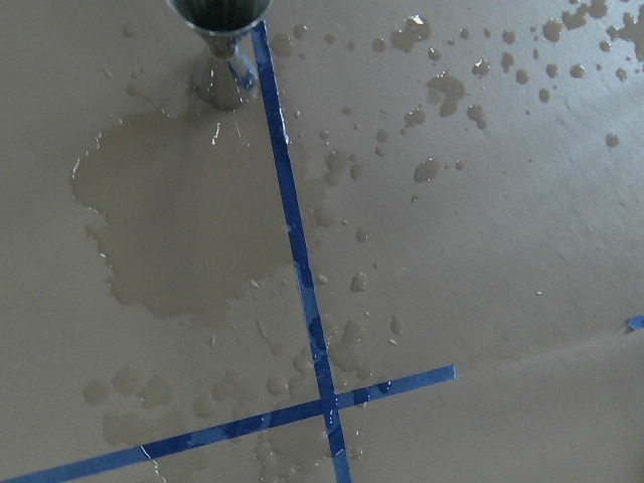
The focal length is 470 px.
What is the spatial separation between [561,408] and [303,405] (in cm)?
19.5

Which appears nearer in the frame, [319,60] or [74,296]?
[74,296]

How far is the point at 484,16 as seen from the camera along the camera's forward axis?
13.52 inches

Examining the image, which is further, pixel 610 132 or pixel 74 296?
pixel 610 132

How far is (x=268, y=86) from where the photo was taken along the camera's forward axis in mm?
314

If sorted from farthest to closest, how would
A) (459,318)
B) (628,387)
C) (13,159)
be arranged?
1. (628,387)
2. (459,318)
3. (13,159)

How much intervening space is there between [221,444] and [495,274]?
0.732 feet

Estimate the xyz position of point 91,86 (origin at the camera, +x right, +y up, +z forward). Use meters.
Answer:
(-0.146, 0.100, 0.294)

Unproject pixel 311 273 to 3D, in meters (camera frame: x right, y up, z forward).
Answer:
(-0.008, -0.020, 0.318)

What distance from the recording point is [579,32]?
358 mm

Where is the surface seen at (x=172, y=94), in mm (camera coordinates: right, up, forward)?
(-97, 97, 303)

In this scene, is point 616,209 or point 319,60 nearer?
point 319,60

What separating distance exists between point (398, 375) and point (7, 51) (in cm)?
32.7

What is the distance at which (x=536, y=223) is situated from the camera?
1.142 feet

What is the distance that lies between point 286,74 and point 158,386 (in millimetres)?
221

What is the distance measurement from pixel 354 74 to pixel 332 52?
21mm

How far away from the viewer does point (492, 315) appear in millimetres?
340

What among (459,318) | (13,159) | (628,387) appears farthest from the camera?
(628,387)

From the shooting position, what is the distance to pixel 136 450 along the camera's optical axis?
0.294m

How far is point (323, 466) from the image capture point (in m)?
0.316

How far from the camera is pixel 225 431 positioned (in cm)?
30.5

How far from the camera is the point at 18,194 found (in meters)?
0.286

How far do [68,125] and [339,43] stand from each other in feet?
0.605
